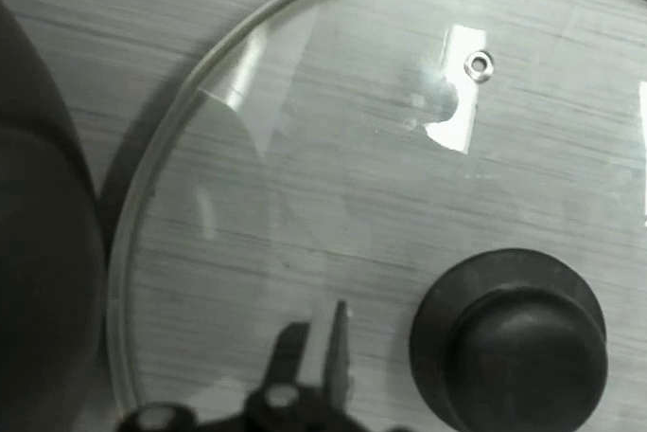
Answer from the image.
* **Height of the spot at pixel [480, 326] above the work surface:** 4.5 cm
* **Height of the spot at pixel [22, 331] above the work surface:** 9.2 cm
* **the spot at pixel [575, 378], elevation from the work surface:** 5.2 cm
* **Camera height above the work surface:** 23.3 cm
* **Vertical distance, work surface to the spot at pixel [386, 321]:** 0.0 cm
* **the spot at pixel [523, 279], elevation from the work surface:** 3.5 cm
